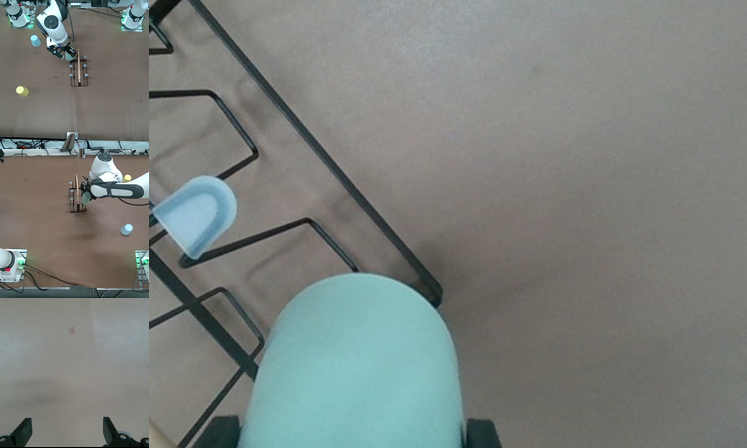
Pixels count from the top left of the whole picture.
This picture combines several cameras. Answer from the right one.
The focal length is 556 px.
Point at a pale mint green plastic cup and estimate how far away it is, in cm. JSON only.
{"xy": [347, 427], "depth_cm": 12.4}
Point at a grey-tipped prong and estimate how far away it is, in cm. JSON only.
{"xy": [195, 215], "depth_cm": 17.6}
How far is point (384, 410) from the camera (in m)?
0.130
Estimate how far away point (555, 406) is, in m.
0.343
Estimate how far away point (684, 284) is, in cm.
31.4
